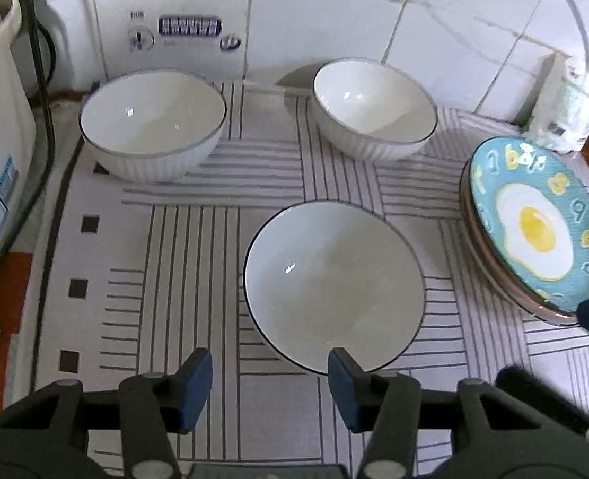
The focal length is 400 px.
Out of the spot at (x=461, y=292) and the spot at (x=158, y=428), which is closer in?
the spot at (x=158, y=428)

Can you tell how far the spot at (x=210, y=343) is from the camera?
about 26.3 centimetres

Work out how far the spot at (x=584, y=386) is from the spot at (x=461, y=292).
about 17.3 centimetres

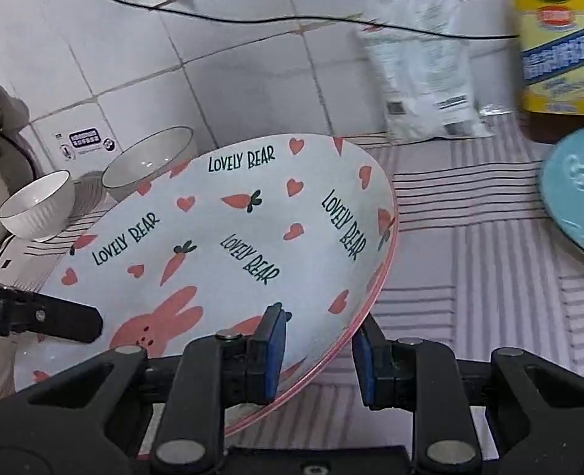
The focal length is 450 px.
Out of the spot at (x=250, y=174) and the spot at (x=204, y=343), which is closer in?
the spot at (x=204, y=343)

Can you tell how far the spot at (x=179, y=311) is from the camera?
about 20.1 centimetres

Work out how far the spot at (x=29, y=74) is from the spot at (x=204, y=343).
about 63.1 centimetres

